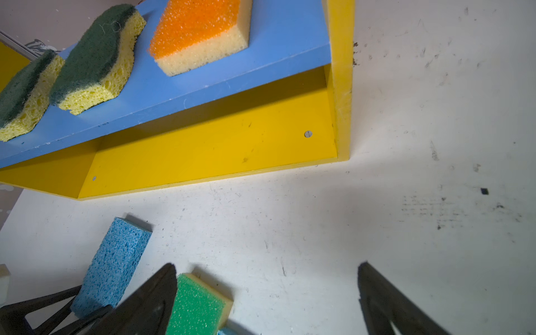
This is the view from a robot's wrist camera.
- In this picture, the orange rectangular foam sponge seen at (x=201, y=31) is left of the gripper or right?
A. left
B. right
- A. left
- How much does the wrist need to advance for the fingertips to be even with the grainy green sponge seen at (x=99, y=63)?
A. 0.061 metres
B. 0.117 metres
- B. 0.117 metres
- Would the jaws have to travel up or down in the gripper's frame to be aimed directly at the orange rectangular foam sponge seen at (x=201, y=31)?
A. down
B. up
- B. up
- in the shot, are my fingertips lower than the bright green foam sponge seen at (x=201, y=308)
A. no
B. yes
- A. no
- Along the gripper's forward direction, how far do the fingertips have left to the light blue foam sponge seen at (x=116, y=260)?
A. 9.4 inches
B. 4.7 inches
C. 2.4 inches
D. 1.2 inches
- B. 4.7 inches
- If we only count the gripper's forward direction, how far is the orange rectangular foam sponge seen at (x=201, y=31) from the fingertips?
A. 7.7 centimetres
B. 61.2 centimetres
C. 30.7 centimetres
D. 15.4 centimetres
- A. 7.7 centimetres
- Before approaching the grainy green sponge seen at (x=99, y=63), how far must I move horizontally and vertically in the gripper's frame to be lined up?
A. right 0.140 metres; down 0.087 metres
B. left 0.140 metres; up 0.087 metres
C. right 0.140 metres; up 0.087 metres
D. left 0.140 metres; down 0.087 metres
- B. left 0.140 metres; up 0.087 metres
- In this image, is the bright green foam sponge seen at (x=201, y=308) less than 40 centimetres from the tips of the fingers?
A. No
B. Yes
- B. Yes
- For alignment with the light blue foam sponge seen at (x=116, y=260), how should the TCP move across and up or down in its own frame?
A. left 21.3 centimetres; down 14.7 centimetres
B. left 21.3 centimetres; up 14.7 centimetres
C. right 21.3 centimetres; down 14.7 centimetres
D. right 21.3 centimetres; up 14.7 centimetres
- A. left 21.3 centimetres; down 14.7 centimetres
